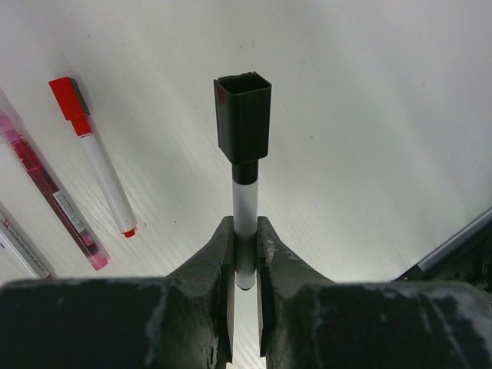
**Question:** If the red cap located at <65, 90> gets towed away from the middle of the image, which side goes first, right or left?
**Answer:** left

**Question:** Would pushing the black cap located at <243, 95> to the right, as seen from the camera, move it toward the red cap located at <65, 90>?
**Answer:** no

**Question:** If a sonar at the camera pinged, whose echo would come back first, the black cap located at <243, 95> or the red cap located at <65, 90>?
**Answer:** the black cap

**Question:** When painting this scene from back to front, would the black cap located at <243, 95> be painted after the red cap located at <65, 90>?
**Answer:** yes

